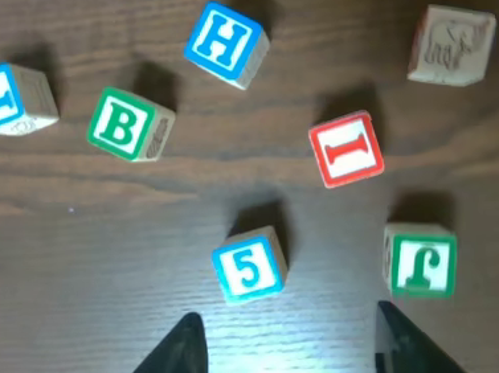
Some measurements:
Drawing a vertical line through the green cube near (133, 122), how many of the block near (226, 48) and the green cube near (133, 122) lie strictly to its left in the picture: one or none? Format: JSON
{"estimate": "none"}
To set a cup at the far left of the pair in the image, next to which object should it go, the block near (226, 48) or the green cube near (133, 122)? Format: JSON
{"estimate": "the green cube"}
